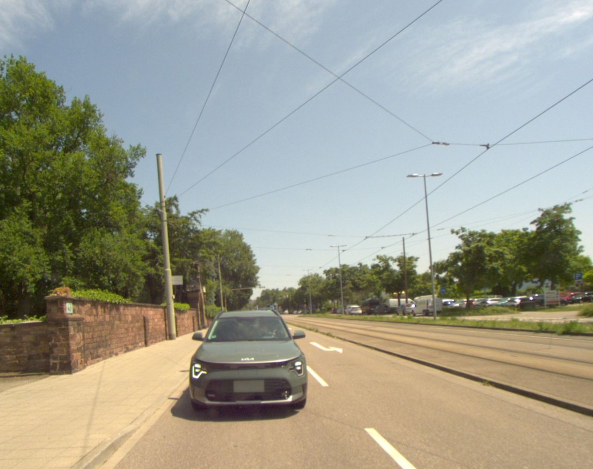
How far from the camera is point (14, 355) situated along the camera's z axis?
9768mm

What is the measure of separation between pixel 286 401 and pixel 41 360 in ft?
26.9

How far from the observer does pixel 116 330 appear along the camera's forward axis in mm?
13677

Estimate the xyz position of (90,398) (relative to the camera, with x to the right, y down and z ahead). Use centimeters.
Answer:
(-408, 320, 716)

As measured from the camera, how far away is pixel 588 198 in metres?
27.9

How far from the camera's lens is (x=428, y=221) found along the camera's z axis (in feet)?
95.7

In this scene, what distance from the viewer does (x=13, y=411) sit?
619cm

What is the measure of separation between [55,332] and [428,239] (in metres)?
26.8

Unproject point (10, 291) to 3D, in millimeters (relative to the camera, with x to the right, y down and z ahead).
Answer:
(-28177, 5389, 36650)

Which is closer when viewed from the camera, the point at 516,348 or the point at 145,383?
the point at 145,383

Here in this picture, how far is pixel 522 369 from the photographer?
9.43 metres

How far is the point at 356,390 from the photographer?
7864 millimetres

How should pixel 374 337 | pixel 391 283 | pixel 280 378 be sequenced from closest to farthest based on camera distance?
pixel 280 378, pixel 374 337, pixel 391 283

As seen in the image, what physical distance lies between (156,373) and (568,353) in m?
11.3

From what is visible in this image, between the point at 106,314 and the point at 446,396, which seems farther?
the point at 106,314

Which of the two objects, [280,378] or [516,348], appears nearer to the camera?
[280,378]

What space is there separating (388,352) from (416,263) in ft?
161

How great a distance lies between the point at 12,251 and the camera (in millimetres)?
20355

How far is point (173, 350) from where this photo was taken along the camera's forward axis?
52.2 feet

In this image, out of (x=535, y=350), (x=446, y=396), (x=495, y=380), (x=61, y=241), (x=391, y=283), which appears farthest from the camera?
(x=391, y=283)

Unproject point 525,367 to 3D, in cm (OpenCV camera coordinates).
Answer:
(533, 317, 970)

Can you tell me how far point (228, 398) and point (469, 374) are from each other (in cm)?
624

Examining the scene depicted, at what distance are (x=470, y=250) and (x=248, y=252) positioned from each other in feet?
143
